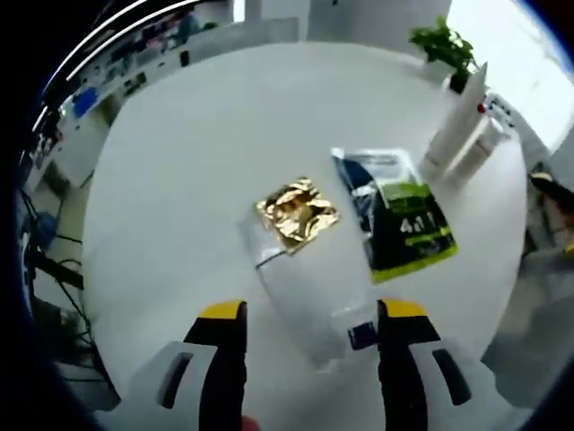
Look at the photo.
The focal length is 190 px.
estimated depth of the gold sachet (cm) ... 18
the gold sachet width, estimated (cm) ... 6
